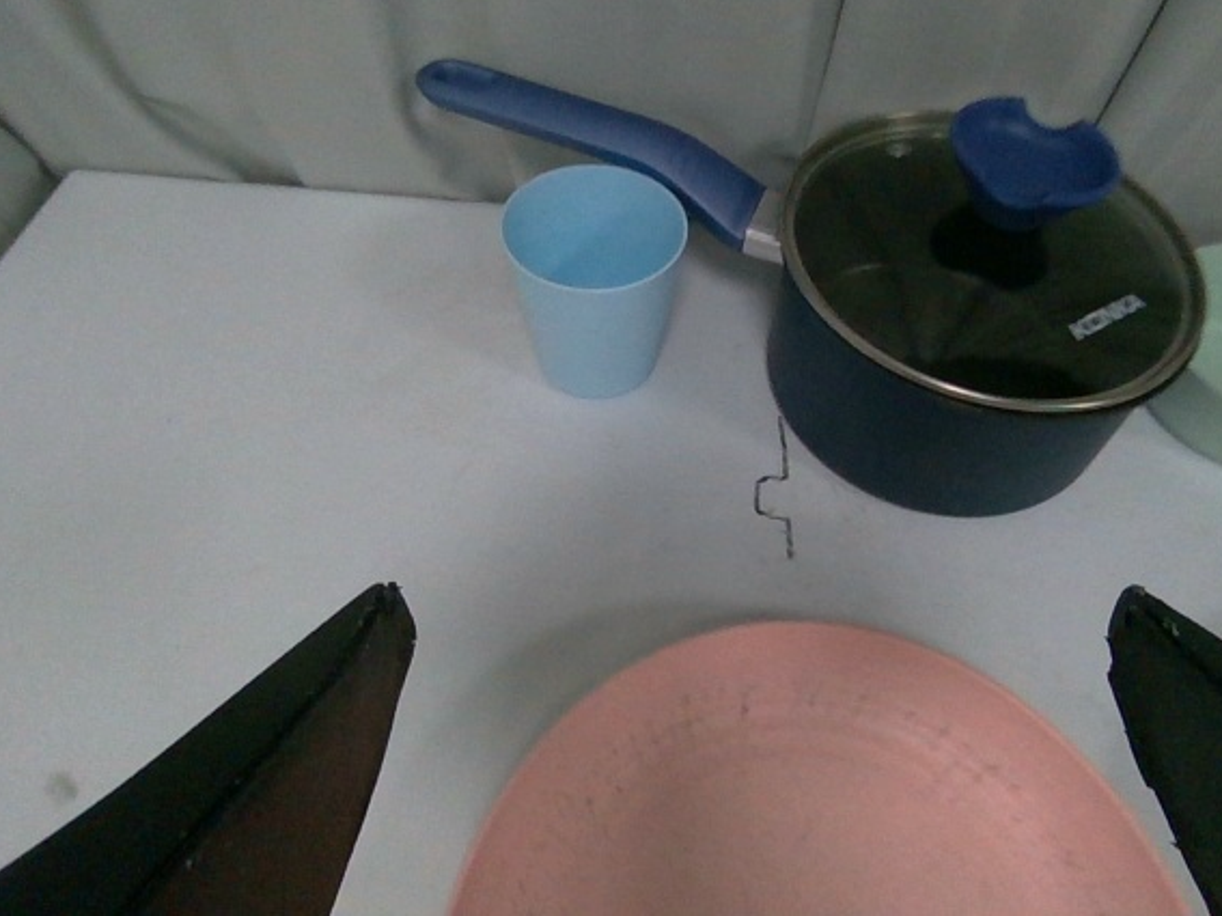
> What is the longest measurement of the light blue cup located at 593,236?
10.1 centimeters end to end.
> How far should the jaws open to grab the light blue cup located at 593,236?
Probably around 7.0 centimeters.
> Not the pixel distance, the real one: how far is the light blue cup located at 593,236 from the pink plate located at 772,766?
My estimate is 23.5 centimeters.
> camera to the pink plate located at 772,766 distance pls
That's 30.2 centimeters.
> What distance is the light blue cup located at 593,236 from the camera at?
It's roughly 39.4 centimeters from the lens.
